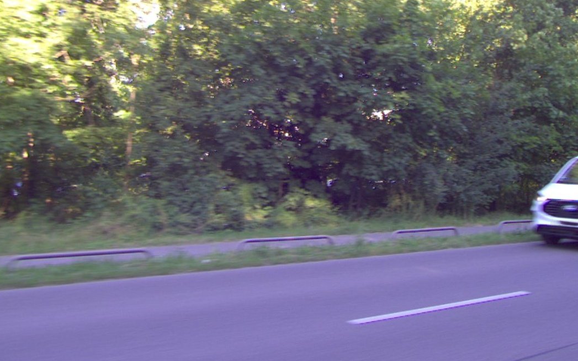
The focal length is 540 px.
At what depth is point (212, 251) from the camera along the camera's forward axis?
8510mm

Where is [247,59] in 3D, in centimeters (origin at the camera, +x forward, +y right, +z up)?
(1437, -113, 310)

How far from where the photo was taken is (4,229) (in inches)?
434

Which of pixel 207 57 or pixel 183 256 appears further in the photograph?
pixel 207 57

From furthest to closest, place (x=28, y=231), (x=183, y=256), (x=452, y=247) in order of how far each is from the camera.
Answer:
(x=28, y=231), (x=452, y=247), (x=183, y=256)

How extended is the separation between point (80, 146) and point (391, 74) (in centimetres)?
872

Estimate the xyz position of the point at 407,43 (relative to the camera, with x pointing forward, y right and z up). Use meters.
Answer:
(14.23, 3.01, 3.39)

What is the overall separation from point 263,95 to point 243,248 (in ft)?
19.4

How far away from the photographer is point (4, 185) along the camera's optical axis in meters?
17.5

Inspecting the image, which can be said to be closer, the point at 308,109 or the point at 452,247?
the point at 452,247

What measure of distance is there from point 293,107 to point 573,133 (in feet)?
47.2

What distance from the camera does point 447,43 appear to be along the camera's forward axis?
1594 cm

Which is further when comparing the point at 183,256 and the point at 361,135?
the point at 361,135

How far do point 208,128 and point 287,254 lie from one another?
26.5 feet

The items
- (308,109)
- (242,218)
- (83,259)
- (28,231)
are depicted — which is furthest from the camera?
(308,109)

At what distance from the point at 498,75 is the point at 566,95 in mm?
2674

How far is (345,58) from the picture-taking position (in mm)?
16014

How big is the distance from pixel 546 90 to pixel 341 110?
8767mm

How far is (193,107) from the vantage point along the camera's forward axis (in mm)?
14686

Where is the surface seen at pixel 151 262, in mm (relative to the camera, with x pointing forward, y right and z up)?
(7705, -1990, -1135)

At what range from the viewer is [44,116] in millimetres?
11317

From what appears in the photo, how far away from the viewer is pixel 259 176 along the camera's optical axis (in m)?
15.5

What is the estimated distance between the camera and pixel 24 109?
11232mm
